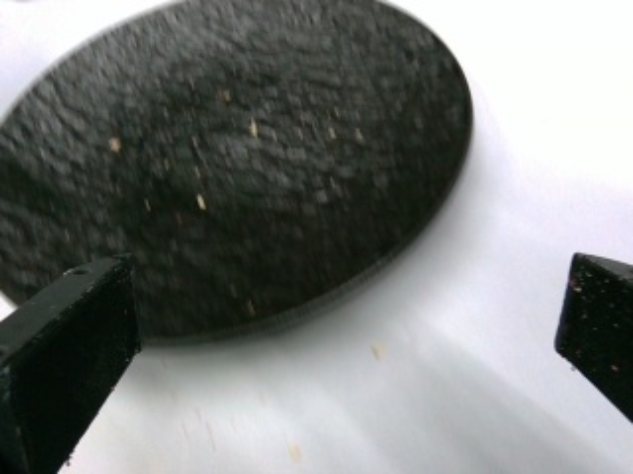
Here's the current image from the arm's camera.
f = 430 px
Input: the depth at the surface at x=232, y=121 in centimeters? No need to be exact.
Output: Approx. 20 cm
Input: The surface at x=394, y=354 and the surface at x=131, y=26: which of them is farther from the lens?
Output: The surface at x=131, y=26
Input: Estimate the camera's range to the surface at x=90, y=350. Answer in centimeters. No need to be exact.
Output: Approx. 7 cm
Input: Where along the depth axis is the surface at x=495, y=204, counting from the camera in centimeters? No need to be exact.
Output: Approx. 17 cm
